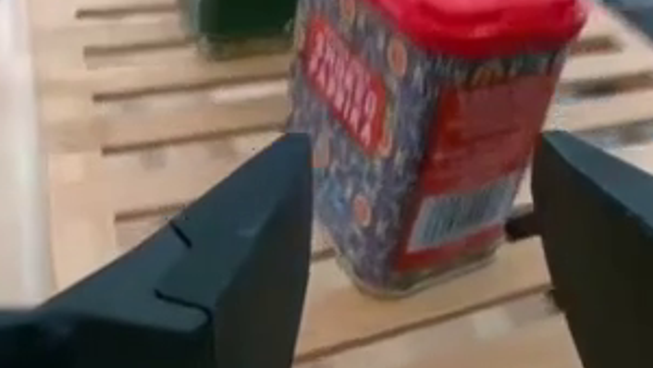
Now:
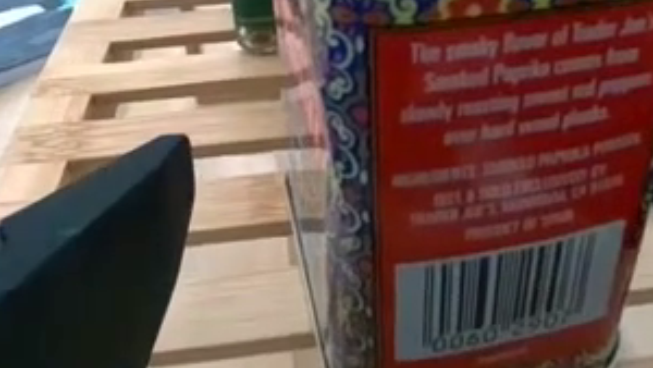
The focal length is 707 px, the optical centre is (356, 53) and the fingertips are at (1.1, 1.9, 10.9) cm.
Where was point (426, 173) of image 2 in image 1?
[450, 152]
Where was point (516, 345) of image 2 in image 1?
[462, 239]
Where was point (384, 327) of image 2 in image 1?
[405, 234]
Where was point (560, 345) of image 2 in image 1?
[480, 238]
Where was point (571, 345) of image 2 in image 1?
[484, 237]
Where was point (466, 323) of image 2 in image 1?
[444, 228]
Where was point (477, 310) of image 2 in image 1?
[451, 221]
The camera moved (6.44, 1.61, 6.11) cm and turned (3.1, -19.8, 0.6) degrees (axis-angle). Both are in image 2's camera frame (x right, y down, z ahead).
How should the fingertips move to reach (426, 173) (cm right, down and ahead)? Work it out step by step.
Same point in image 1: (450, 152)
Lens distortion: small
Corrected for the turn = (450, 152) rotated by (-3.1, 19.8, -0.6) degrees = (726, 203)
Shift in x = 726 - 426 = 300 px
Pixels from centre = 726 - 356 = 370 px
Depth = (focal length * move right - pixels from centre * move ahead) / shift = (707 * 6.44 - 370 * 6.11) / 300 = (4553.08 - 2260.7) / 300 = 2292.38 / 300 = 7.6 cm
Right of the camera = (x - centre x) * depth / focal length = (426 - 356) * 7.6 / 707 = 0.8 cm
Down from the camera = (y - centre y) * depth / focal length = (173 - 53) * 7.6 / 707 = 1.3 cm
From the fingertips = (right, down, depth) - fingertips = (0.8, 1.3, 7.6) - (1.1, 1.9, 10.9) = (-0.3, -0.6, -3.3) cm
Between the fingers? maybe
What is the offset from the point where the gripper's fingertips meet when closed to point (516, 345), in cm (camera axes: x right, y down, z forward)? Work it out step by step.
Same point in image 1: (462, 239)
Lens distortion: small
Corrected for the turn = (462, 239) rotated by (-3.1, 19.8, -0.6) degrees = (744, 304)
Shift in x = 744 - 516 = 228 px
Pixels from centre = 744 - 356 = 388 px
Depth = (focal length * move right - pixels from centre * move ahead) / shift = (707 * 6.44 - 388 * 6.11) / 228 = (4553.08 - 2370.68) / 228 = 2182.4 / 228 = 9.6 cm
Right of the camera = (x - centre x) * depth / focal length = (516 - 356) * 9.6 / 707 = 2.2 cm
Down from the camera = (y - centre y) * depth / focal length = (345 - 53) * 9.6 / 707 = 4.0 cm
From the fingertips = (right, down, depth) - fingertips = (2.2, 4.0, 9.6) - (1.1, 1.9, 10.9) = (1.1, 2.1, -1.3) cm
Between the fingers? maybe
